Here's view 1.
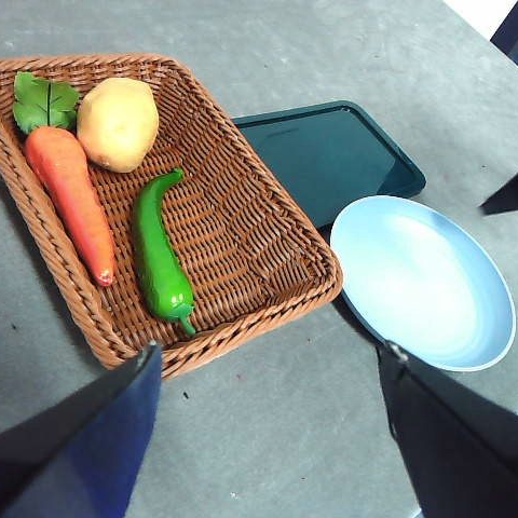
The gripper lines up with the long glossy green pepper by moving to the left.
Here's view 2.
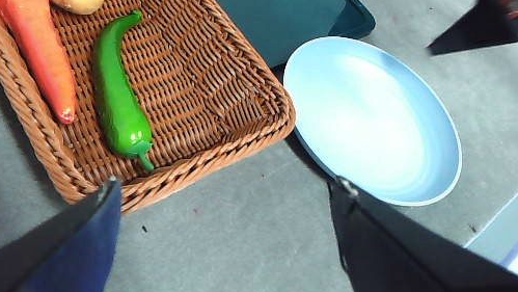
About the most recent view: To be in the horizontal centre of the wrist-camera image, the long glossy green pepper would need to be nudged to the right.
